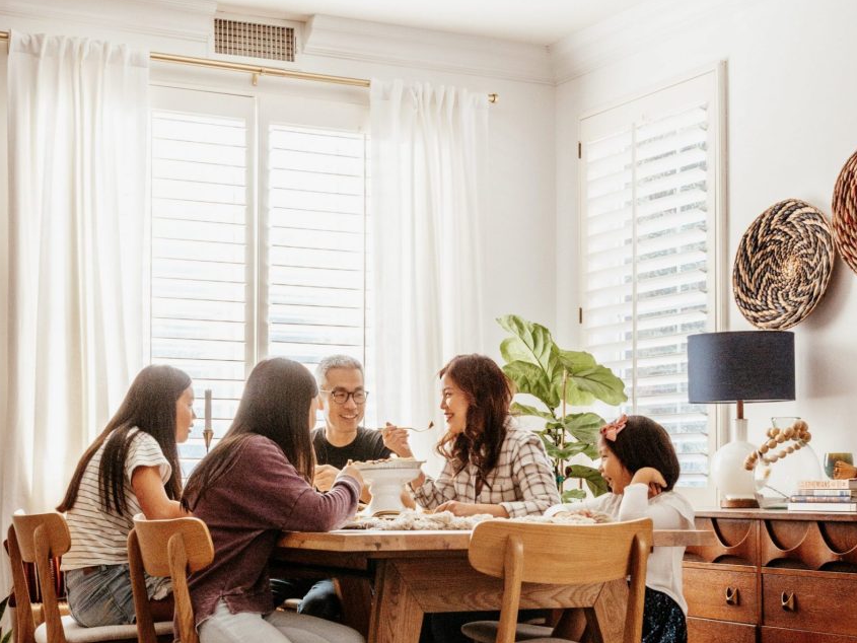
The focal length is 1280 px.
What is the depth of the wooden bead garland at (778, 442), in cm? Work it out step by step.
Edge pixels: (744, 462), (809, 428)
Actual size ≈ 25.6 cm
Size in the image = sqrt((809 - 744)^2 + (462 - 428)^2) = 73 px
Depth = focal length * actual size / size in the image = 1280 * 25.6 / 73 = 448.9 cm
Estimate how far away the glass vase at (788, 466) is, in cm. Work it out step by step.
Edge pixels: (781, 417), (781, 502)
Actual size ≈ 30.8 cm
Size in the image = 502 - 417 = 85 px
Depth = focal length * actual size / size in the image = 1280 * 30.8 / 85 = 463.8 cm
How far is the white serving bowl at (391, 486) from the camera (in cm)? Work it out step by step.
Edge pixels: (353, 463), (422, 463)
Actual size ≈ 17.8 cm
Size in the image = 422 - 353 = 69 px
Depth = focal length * actual size / size in the image = 1280 * 17.8 / 69 = 330.2 cm
